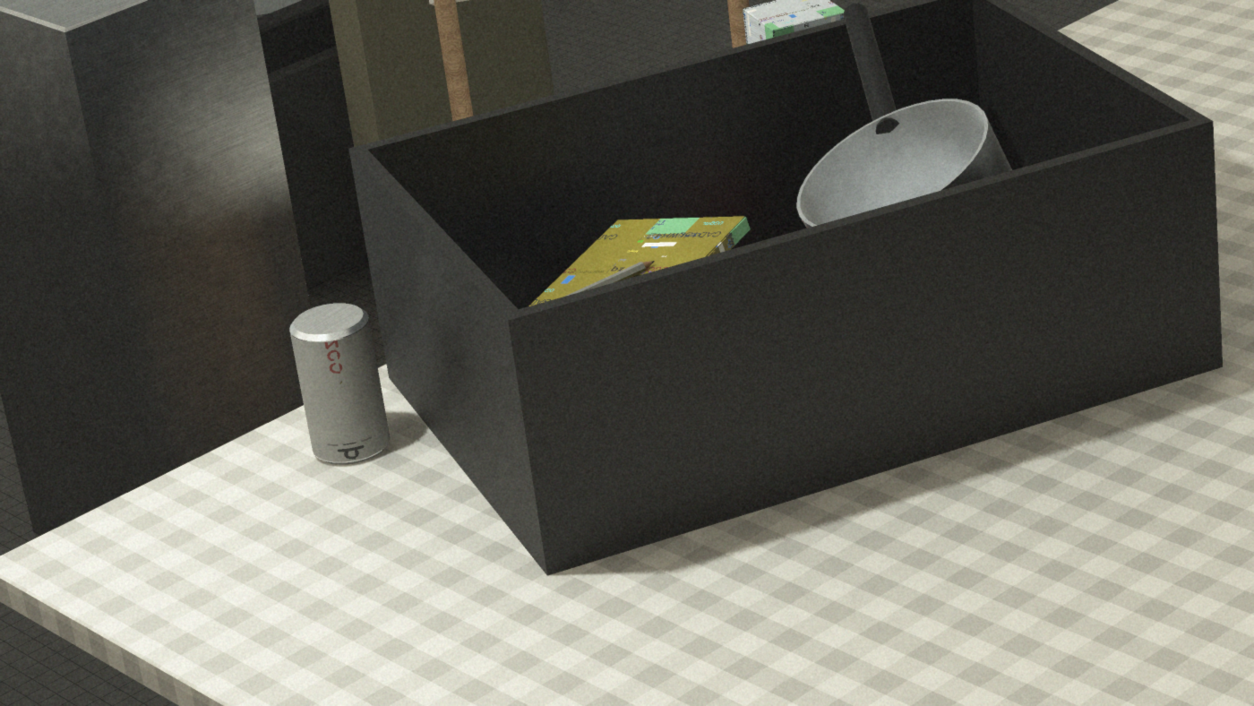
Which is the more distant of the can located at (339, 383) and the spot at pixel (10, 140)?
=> spot at pixel (10, 140)
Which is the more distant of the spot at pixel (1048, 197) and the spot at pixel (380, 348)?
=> spot at pixel (380, 348)
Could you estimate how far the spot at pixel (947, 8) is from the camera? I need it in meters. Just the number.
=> 2.76
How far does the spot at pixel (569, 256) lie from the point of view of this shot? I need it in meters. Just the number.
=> 2.71
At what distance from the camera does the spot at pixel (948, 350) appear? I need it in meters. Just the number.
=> 2.42
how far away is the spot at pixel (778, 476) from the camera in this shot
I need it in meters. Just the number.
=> 2.41
